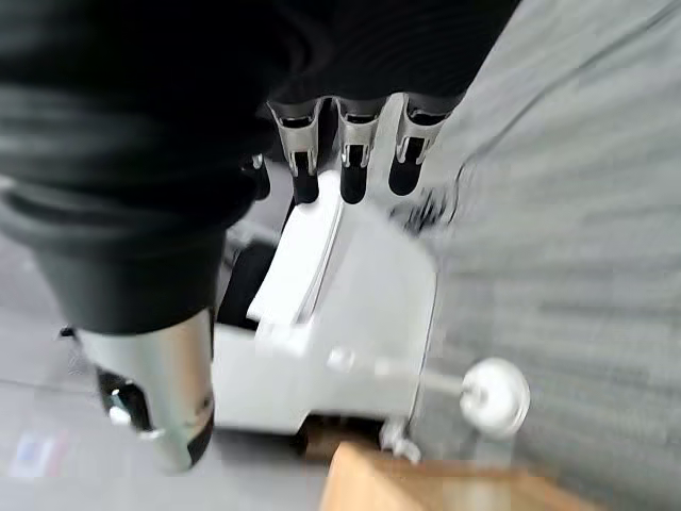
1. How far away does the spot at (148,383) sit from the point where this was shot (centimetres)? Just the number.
6.4
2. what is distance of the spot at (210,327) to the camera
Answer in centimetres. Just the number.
7.4
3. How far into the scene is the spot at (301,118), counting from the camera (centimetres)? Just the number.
12.2
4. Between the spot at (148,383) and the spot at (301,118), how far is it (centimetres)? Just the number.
9.9
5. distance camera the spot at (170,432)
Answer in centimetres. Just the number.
7.4
